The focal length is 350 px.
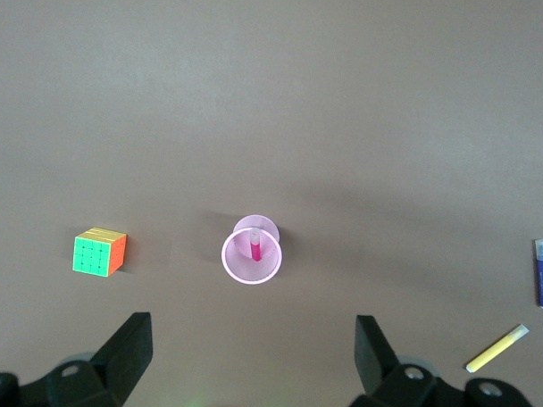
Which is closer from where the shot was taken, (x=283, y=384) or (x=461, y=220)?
(x=461, y=220)

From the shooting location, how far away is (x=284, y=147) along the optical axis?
1.920 feet

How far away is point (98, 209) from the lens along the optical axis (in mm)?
614

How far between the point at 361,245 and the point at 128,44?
20.32 inches

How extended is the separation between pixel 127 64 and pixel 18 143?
0.236 meters

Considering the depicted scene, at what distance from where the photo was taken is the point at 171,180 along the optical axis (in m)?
0.601

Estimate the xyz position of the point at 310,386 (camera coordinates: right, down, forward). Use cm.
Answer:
(7.6, 35.8, 67.2)

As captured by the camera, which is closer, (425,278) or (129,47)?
(129,47)

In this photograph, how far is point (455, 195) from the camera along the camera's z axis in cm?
59.3

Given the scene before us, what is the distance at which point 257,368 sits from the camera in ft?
2.190

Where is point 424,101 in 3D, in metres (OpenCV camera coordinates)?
(0.252, -0.168, 0.564)

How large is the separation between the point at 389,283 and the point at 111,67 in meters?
0.607

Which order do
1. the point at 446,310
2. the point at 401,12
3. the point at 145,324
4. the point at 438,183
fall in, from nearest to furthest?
the point at 145,324
the point at 401,12
the point at 438,183
the point at 446,310

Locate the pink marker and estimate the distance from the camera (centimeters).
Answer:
(254,246), 57.2 centimeters

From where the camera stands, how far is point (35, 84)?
22.64 inches

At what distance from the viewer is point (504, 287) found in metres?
0.623

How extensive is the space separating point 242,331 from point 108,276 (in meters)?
0.269

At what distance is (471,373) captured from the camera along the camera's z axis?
2.157 feet
